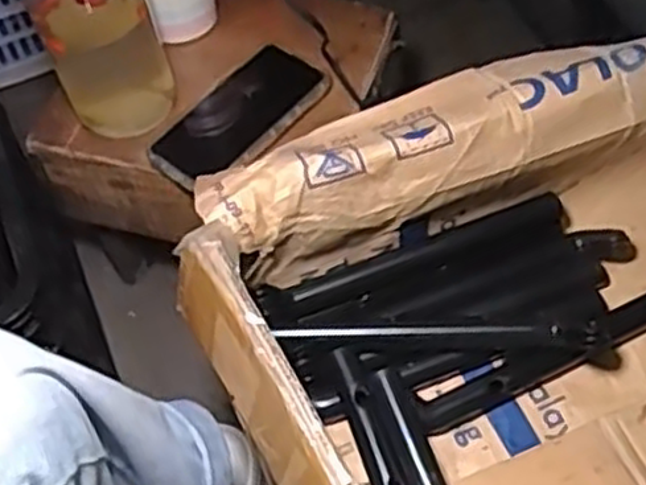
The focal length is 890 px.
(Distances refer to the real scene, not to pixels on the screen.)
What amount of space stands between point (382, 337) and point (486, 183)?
0.131 meters

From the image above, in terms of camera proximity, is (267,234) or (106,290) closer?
(267,234)

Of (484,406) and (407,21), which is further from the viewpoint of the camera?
(407,21)

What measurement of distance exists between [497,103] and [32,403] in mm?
361

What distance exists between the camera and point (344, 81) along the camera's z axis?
0.789 metres

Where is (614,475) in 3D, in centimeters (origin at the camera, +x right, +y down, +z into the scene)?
(19.4, 15.5, 58.3)

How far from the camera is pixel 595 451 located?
1.956ft

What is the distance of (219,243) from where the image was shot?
54.4cm

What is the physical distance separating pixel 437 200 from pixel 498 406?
0.499 ft

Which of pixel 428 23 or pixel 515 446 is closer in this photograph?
pixel 515 446

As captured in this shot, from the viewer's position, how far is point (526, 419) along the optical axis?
619 millimetres

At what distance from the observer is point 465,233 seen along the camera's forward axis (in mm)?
664

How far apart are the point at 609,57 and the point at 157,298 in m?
0.547

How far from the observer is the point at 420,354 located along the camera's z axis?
24.62 inches

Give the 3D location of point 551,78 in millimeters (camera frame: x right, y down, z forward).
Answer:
(155, -111, 604)

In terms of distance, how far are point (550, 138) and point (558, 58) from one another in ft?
0.213

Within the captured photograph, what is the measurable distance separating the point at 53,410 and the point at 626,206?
18.91 inches

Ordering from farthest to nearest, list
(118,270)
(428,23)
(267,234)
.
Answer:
(428,23)
(118,270)
(267,234)

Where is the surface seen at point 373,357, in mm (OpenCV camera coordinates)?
(36, 82, 628)

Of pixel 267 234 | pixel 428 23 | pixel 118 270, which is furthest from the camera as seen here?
pixel 428 23

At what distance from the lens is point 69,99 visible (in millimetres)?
788

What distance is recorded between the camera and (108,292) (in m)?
0.977

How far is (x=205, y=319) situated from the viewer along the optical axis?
1.798ft
